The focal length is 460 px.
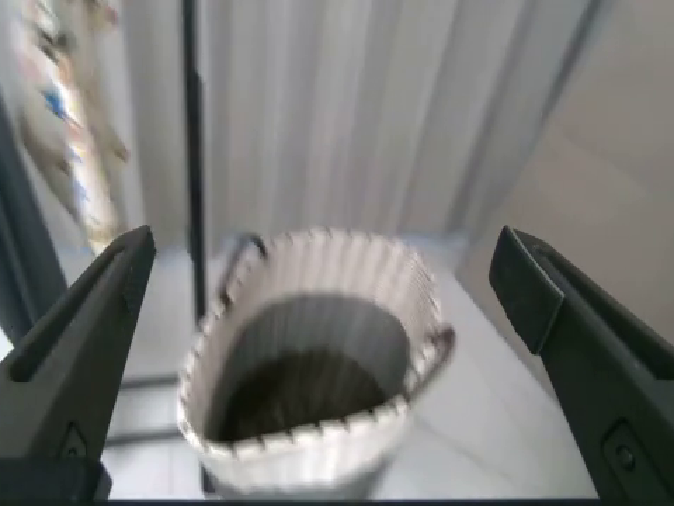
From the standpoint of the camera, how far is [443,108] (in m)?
1.47

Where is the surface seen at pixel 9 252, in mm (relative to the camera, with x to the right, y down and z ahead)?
(-388, -1, 497)

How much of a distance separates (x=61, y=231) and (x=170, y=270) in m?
0.35

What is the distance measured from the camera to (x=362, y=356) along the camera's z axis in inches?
39.79

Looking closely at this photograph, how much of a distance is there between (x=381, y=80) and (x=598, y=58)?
54.2 centimetres

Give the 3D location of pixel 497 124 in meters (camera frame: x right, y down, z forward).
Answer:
(0.523, -0.422, 1.546)

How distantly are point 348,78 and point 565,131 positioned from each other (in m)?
0.60

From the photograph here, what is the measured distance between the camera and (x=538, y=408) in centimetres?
119.9

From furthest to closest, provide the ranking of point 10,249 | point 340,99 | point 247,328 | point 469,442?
point 340,99, point 469,442, point 247,328, point 10,249

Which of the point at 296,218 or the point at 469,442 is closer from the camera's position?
the point at 469,442

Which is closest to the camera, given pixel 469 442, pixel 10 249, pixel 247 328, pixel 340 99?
pixel 10 249

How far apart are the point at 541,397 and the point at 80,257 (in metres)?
1.37

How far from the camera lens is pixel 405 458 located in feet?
3.36

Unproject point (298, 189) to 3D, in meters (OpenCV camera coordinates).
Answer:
(-0.129, -0.209, 1.481)

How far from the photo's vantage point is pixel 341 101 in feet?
4.41

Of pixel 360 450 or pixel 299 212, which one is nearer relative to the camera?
pixel 360 450

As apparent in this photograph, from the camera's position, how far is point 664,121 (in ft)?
3.37

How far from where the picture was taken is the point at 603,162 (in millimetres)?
1149

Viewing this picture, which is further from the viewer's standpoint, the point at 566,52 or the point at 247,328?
the point at 566,52

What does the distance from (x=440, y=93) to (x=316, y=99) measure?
399mm

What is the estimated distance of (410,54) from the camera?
1.33 metres

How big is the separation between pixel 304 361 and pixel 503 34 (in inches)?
43.33

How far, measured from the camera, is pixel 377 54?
129.5 cm
